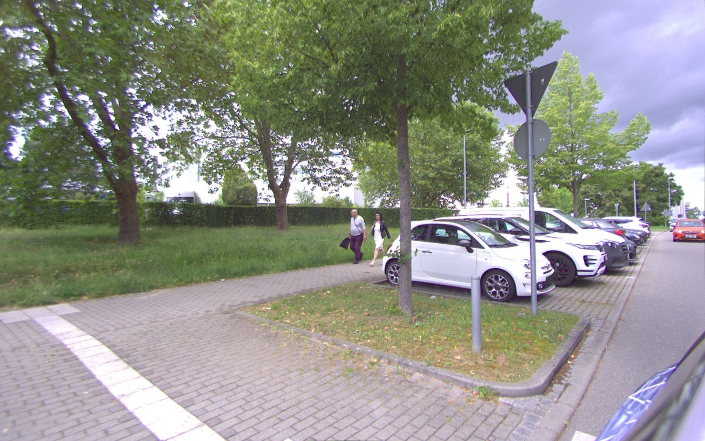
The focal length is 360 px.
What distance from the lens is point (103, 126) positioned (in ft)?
43.3

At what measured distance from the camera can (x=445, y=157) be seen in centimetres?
2967

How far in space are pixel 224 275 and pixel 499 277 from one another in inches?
250

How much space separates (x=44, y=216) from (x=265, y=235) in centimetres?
1244

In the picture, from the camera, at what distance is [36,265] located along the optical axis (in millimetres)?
8272

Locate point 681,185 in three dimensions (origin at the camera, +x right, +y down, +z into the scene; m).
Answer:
(56.41, -5.08, 61.60)

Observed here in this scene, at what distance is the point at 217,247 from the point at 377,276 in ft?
18.6

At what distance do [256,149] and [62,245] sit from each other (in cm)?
1717

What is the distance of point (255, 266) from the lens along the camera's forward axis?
9.85m

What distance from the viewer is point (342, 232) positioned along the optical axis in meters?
17.8

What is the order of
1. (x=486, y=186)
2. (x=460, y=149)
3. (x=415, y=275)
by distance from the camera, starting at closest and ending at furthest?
(x=415, y=275)
(x=460, y=149)
(x=486, y=186)

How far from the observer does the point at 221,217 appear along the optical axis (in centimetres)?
2424

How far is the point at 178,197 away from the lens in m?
22.1

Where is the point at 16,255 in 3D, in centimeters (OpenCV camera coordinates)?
(-781, 90, 860)

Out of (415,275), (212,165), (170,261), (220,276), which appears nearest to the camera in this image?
(415,275)

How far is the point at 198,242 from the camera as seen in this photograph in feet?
43.4

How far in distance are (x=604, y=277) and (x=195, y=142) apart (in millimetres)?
23975

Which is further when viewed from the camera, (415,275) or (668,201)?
(668,201)

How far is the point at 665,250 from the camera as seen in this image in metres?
16.3

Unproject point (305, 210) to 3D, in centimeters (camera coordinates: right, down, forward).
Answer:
(-312, -39, 2679)

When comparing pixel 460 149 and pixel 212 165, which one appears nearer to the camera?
pixel 212 165

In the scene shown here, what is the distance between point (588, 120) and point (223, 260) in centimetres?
1646

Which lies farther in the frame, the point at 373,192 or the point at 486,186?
the point at 373,192
